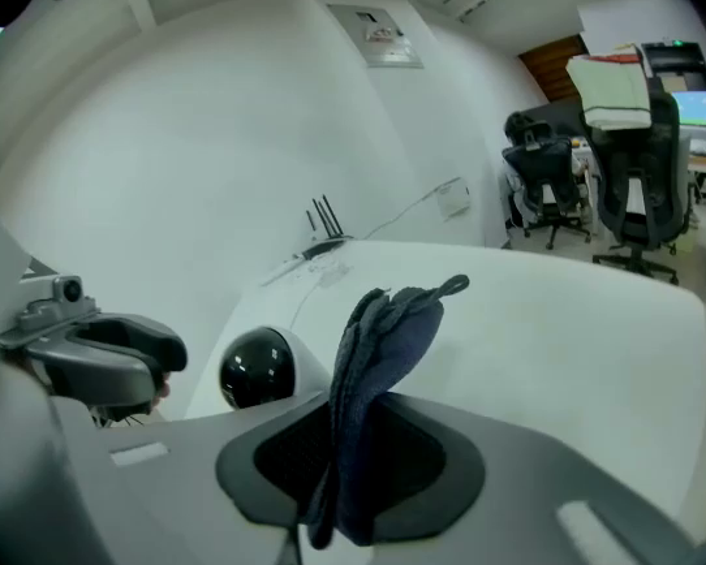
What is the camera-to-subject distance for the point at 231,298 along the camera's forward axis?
3.075 ft

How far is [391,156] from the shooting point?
1.00 metres

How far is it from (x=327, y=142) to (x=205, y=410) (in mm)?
1245

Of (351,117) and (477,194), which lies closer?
(351,117)

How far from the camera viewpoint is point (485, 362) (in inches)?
5.62

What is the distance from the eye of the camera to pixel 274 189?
0.93m

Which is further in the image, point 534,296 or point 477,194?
point 477,194

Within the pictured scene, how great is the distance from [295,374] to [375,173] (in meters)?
1.23

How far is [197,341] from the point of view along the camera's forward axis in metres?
0.89

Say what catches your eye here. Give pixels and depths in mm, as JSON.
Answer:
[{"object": "folded cloth", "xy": [379, 353], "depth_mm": 95}]

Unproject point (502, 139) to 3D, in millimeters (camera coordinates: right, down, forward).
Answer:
(1548, -1533, 1541)

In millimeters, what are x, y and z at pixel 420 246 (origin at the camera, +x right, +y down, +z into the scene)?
(155, -84, 441)

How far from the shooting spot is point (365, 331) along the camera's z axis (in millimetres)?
95

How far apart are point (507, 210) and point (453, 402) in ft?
8.06

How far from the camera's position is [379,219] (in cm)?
106.1

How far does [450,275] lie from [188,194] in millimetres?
1148

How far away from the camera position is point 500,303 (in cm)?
18.9

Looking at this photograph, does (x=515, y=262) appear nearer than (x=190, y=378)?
Yes
